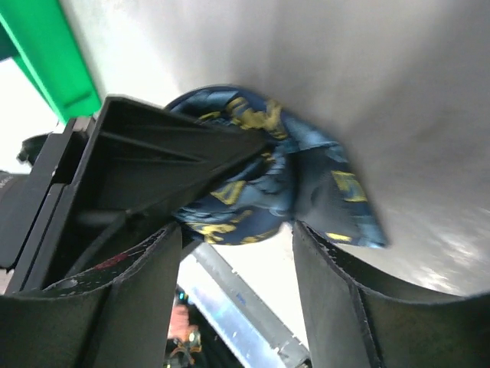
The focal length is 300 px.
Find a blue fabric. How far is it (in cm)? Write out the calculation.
Pixel: (246, 211)
Opposite edges: (275, 233), (276, 102)
Size in the image = sqrt((276 - 275)^2 + (233 - 102)^2) = 131 px
True size: about 6.9 cm
Distance = focal length * true size / size in the image = 300 * 6.9 / 131 = 15.8 cm
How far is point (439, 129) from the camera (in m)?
0.094
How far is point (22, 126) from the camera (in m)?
0.769
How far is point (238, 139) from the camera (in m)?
0.146
